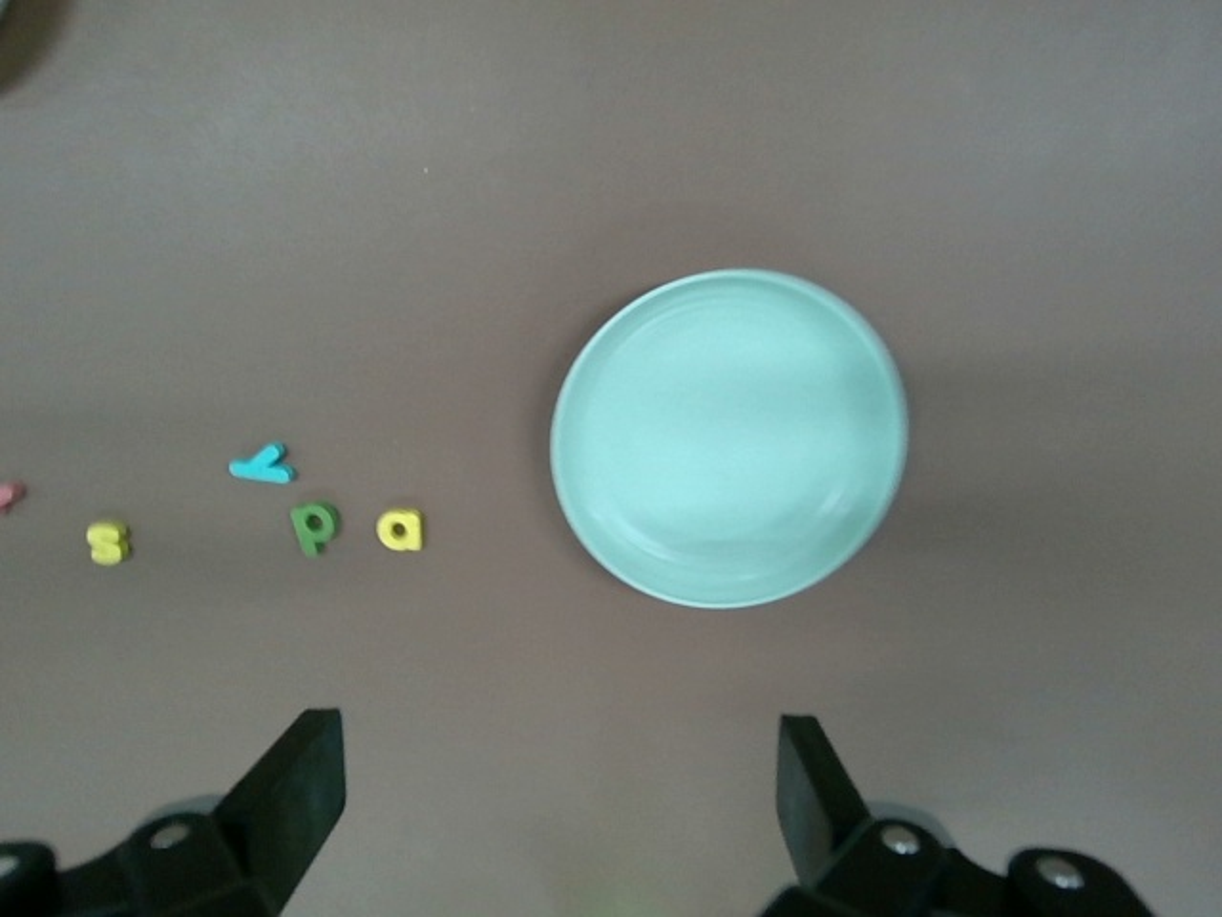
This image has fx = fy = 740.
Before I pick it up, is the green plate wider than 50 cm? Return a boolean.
false
